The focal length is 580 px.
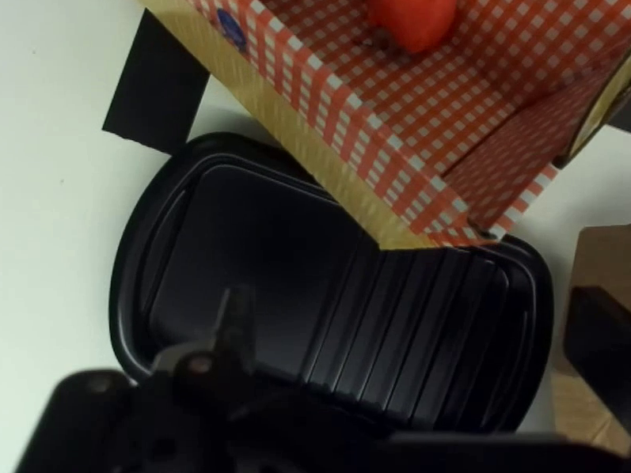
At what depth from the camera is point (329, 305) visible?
1.198 feet

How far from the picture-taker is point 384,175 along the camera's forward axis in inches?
9.06

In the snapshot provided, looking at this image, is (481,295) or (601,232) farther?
(481,295)

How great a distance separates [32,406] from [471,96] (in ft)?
1.078

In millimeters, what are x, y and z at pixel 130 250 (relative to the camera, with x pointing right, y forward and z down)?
(-105, 324, 8)

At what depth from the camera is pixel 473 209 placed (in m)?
0.239

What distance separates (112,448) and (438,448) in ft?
0.171

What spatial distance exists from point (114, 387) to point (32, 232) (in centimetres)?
28.0

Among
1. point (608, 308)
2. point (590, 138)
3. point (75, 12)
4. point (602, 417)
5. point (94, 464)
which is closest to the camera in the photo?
point (94, 464)

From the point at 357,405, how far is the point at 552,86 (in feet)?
0.737

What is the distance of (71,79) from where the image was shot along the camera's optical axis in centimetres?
34.6

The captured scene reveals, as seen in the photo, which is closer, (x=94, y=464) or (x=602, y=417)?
(x=94, y=464)

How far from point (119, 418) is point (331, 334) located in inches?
10.70

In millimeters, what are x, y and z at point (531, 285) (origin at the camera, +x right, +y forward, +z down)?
(126, 344, 29)

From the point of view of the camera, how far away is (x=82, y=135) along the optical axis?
349mm

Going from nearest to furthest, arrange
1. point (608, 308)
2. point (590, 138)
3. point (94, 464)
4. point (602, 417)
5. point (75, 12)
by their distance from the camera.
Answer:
1. point (94, 464)
2. point (608, 308)
3. point (590, 138)
4. point (602, 417)
5. point (75, 12)

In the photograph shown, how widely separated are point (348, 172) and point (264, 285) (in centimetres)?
12.6

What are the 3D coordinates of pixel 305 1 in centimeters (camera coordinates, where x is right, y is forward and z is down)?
(-0.6, 35.0, -14.2)

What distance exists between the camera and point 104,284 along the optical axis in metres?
0.354

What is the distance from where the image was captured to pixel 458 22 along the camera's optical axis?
0.356 meters

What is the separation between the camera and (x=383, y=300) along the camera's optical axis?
1.204 ft

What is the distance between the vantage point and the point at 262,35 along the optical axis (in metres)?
0.228

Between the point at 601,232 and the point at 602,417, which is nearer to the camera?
the point at 602,417
